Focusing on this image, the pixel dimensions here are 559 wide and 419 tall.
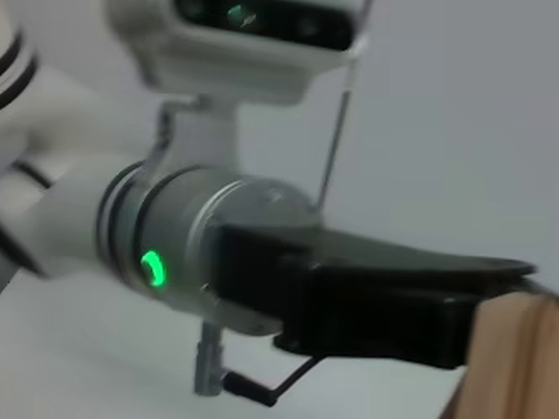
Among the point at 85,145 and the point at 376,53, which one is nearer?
the point at 85,145

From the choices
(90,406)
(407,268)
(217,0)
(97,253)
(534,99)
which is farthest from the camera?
(534,99)

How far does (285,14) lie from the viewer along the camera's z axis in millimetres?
346

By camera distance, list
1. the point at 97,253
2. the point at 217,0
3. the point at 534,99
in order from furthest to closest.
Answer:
the point at 534,99 > the point at 97,253 > the point at 217,0

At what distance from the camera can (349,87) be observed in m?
0.769

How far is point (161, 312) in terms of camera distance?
68.4cm

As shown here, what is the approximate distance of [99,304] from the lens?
67.6cm

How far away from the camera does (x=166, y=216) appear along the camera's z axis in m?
0.372

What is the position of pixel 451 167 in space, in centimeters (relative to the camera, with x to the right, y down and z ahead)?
(13.2, -3.3, 78.6)

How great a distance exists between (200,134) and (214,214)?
41 mm

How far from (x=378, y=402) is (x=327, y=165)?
225 millimetres

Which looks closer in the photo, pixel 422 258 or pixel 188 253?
pixel 422 258

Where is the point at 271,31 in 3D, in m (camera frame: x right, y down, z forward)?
(-0.002, -0.058, 0.345)

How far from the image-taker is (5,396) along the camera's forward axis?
57.5 cm

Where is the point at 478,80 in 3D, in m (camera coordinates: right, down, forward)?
(0.146, -0.094, 0.753)

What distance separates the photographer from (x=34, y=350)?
0.619 metres

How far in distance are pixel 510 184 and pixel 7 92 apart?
45.7cm

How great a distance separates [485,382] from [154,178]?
19.9 cm

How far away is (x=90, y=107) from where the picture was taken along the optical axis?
451mm

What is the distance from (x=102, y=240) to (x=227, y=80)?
0.092 meters

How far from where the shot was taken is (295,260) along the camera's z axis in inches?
12.00

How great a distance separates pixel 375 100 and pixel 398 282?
1.641ft

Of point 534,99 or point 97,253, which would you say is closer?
point 97,253
